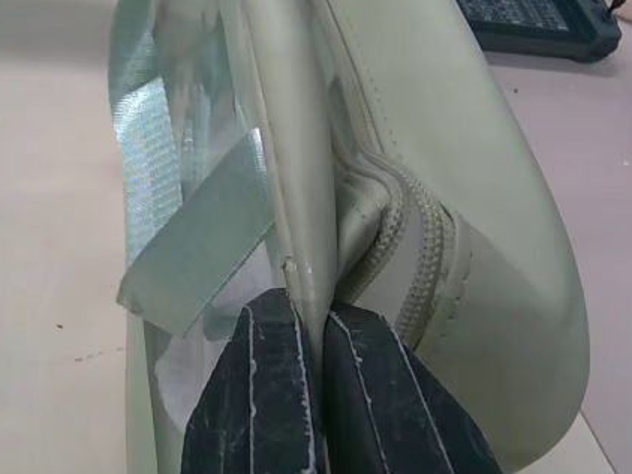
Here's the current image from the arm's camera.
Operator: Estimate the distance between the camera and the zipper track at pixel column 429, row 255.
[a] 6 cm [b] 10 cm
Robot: b
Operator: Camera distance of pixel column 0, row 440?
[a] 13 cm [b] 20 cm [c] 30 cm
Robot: b
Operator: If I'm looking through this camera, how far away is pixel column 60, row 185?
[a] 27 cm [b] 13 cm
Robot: a
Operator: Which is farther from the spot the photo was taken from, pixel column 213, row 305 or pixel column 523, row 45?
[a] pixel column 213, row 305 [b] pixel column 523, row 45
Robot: b
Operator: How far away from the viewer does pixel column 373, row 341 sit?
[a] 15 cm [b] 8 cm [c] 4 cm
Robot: b
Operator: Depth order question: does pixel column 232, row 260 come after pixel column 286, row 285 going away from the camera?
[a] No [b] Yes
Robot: b
